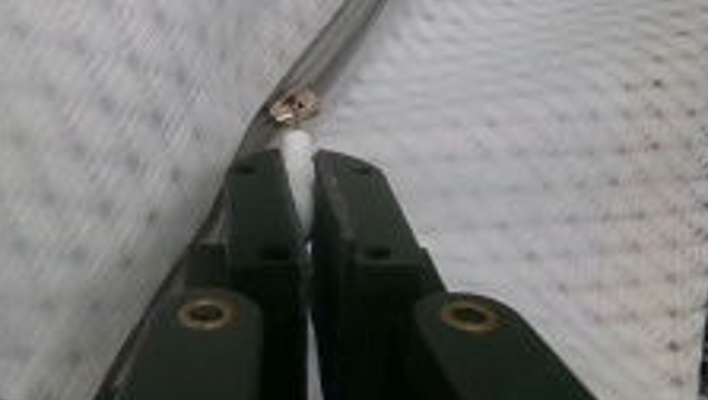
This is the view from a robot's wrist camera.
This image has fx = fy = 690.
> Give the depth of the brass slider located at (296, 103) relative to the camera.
Approx. 14.9 centimetres
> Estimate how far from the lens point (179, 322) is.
Approx. 7.4 centimetres
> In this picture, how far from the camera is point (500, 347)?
Approx. 7.3 centimetres
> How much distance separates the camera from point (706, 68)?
Approx. 18.6 centimetres
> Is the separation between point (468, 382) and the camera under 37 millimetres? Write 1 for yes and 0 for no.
0
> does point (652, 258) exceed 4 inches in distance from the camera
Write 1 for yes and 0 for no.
1
